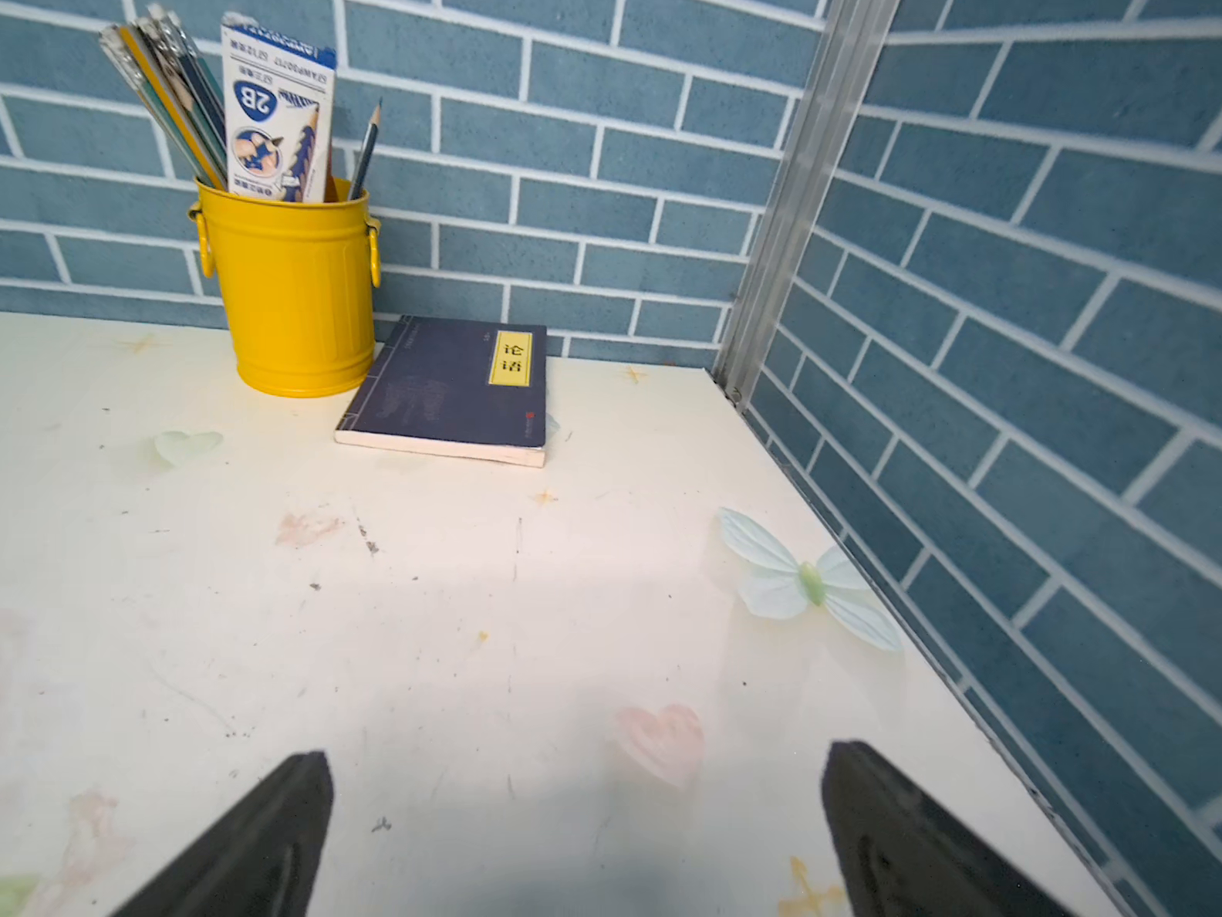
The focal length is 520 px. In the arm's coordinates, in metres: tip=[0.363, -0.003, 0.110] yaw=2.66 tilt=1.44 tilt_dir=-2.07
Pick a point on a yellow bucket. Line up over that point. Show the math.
Yellow bucket: pixel (290, 255)
Spot straight below the gripper: below the image
Gap right in the image ≈ -0.167 m
Gap up in the image ≈ 0.277 m
Image right, in the arm's axes = (cos(yaw), sin(yaw)) = (cos(2.66), sin(2.66)) = (-0.886, 0.463)
Image up, in the arm's axes = (-sin(yaw), cos(yaw)) = (-0.463, -0.886)
Move = gap right · image right + gap up · image up = -0.167 · (-0.886, 0.463) + 0.277 · (-0.463, -0.886) = (0.020, -0.323) m
New position = tip + move = (0.363, -0.003) + (0.020, -0.323) = (0.383, -0.326) m
Length of the move = √(0.020² + (-0.323)²) = 0.324 m
Lined up already (within 0.02 m)? 0.324 ≥ 0.02, so no
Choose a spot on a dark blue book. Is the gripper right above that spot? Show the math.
Dark blue book: pixel (450, 394)
Spot straight below the gripper: below the image
Gap right in the image ≈ -0.070 m
Gap up in the image ≈ 0.288 m
Image right, in the arm's axes = (cos(yaw), sin(yaw)) = (cos(2.66), sin(2.66)) = (-0.886, 0.463)
Image up, in the arm's axes = (-sin(yaw), cos(yaw)) = (-0.463, -0.886)
Move = gap right · image right + gap up · image up = -0.070 · (-0.886, 0.463) + 0.288 · (-0.463, -0.886) = (-0.071, -0.288) m
New position = tip + move = (0.363, -0.003) + (-0.071, -0.288) = (0.292, -0.291) m
Length of the move = √((-0.071)² + (-0.288)²) = 0.297 m
Lined up (within 0.02 m)? 0.297 ≥ 0.02, so no
